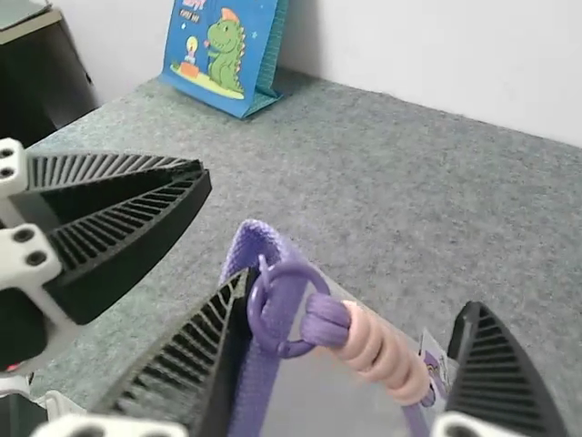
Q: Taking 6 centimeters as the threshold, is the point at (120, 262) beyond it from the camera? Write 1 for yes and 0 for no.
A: 1
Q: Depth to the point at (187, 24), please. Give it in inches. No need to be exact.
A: It's roughly 26 inches from the lens.
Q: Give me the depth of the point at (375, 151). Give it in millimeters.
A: Looks like 521 millimeters.
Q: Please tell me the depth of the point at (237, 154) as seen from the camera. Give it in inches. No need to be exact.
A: Depth: 22 inches.
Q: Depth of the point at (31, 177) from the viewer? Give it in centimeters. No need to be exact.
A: 15 centimeters or so.
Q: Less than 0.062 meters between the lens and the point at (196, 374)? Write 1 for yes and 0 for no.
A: 0
